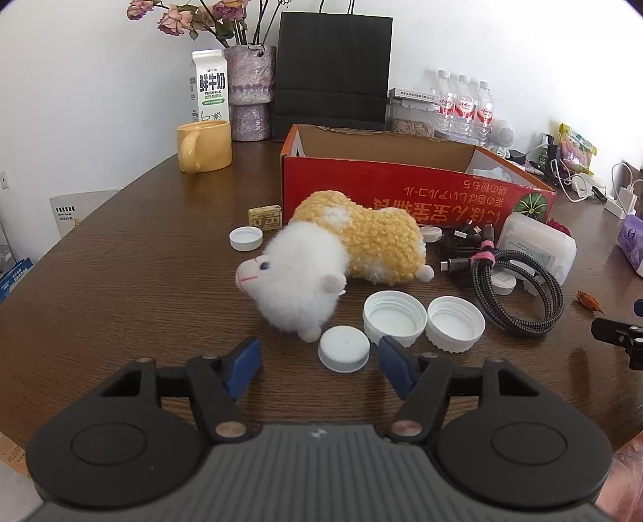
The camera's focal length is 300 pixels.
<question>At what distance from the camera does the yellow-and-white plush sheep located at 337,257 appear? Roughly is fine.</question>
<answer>18 cm</answer>
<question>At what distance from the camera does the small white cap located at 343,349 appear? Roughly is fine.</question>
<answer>16 cm</answer>
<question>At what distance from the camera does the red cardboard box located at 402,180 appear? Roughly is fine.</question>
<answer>27 cm</answer>
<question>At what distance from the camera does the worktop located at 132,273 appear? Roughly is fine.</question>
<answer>23 cm</answer>
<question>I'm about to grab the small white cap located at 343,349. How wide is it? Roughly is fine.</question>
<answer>3 cm</answer>
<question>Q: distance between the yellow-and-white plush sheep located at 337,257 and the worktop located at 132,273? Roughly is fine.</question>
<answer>18 cm</answer>
